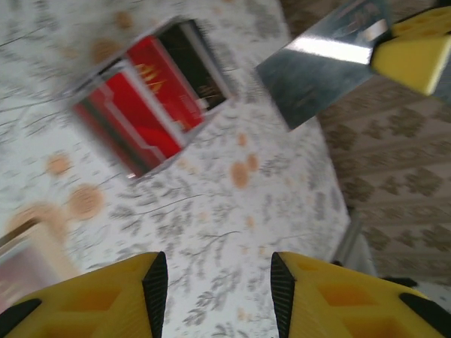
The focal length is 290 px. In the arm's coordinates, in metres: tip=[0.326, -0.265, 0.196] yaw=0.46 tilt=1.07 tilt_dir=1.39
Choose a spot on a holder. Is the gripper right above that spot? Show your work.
Holder: at (16, 270)
Where the gripper would land: (39, 261)
Gap right in the picture ≈ -0.014 m
Gap up in the picture ≈ -0.005 m
Picture right, in the arm's axes = (cos(yaw), sin(yaw)) = (cos(0.46), sin(0.46)) = (0.896, 0.444)
Picture up, in the arm's axes = (-sin(yaw), cos(yaw)) = (-0.444, 0.896)
Move = gap right × picture right + gap up × picture up = -0.014 × (0.896, 0.444) + (-0.005) × (-0.444, 0.896) = (-0.010, -0.011) m
Target = tip + move = (0.326, -0.265) + (-0.010, -0.011) = (0.316, -0.276) m
Distance to move = √((-0.010)² + (-0.011)²) = 0.015 m
Lined up (within 0.02 m)? 0.015 < 0.02, so yes
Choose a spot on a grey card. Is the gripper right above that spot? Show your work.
Grey card: at (324, 71)
Where the gripper would land: (39, 261)
Gap right in the picture ≈ 0.088 m
Gap up in the picture ≈ 0.112 m
Picture right, in the arm's axes = (cos(yaw), sin(yaw)) = (cos(0.46), sin(0.46)) = (0.896, 0.444)
Picture up, in the arm's axes = (-sin(yaw), cos(yaw)) = (-0.444, 0.896)
Move = gap right × picture right + gap up × picture up = 0.088 × (0.896, 0.444) + 0.112 × (-0.444, 0.896) = (0.029, 0.139) m
Target = tip + move = (0.326, -0.265) + (0.029, 0.139) = (0.355, -0.126) m
Distance to move = √(0.029² + 0.139²) = 0.142 m
Lined up (within 0.02 m)? 0.142 ≥ 0.02, so no
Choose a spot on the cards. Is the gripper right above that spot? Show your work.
Cards: at (151, 98)
Where the gripper would land: (39, 261)
Gap right in the picture ≈ 0.053 m
Gap up in the picture ≈ 0.134 m
Picture right, in the arm's axes = (cos(yaw), sin(yaw)) = (cos(0.46), sin(0.46)) = (0.896, 0.444)
Picture up, in the arm's axes = (-sin(yaw), cos(yaw)) = (-0.444, 0.896)
Move = gap right × picture right + gap up × picture up = 0.053 × (0.896, 0.444) + 0.134 × (-0.444, 0.896) = (-0.012, 0.144) m
Target = tip + move = (0.326, -0.265) + (-0.012, 0.144) = (0.314, -0.121) m
Distance to move = √((-0.012)² + 0.144²) = 0.144 m
Lined up (within 0.02 m)? 0.144 ≥ 0.02, so no
